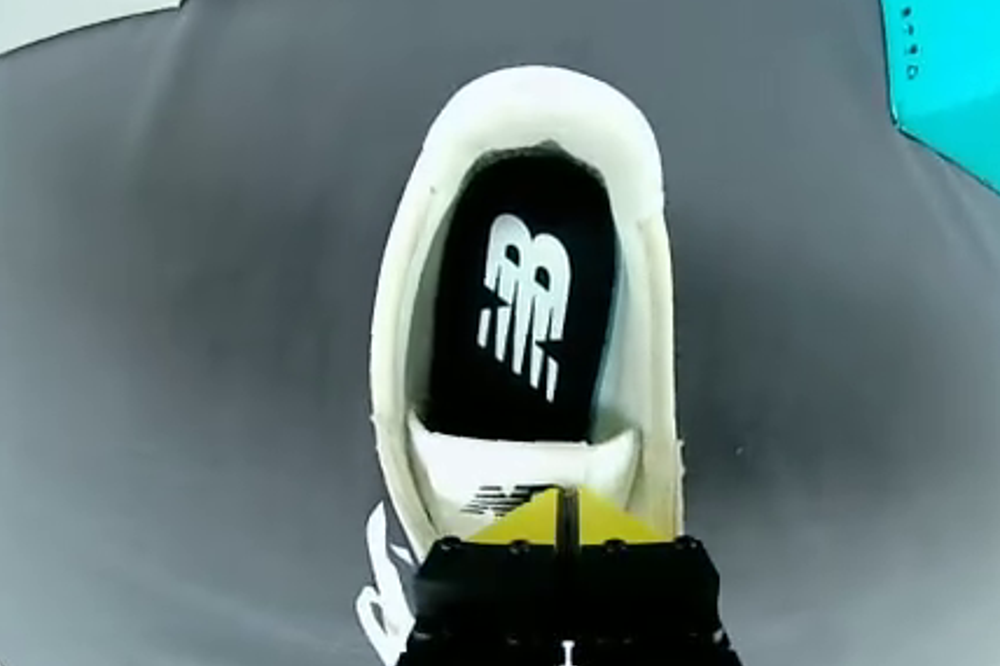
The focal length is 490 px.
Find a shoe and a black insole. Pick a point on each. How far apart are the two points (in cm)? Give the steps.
Shoe: pixel (522, 337), depth ≈ 16.3 cm
Black insole: pixel (531, 239), depth ≈ 15.9 cm
Difference in the image plane ≈ 3.2 cm
Depth difference = 16.3 − 15.9 = 0.4 cm
Distance = √(difference in the image plane² + depth difference²) = √(3.2² + 0.4²) = 3.2 cm
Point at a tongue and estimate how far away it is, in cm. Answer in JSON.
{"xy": [475, 482], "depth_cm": 11.0}
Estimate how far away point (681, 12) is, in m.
0.198
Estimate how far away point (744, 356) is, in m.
0.216
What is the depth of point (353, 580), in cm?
19.3
